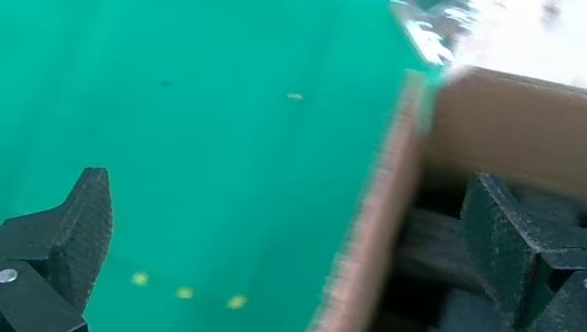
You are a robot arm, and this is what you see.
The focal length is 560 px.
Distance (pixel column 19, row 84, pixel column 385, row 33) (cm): 42.0
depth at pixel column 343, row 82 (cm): 52.8
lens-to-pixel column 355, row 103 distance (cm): 52.2
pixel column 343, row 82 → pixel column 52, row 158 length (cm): 32.8
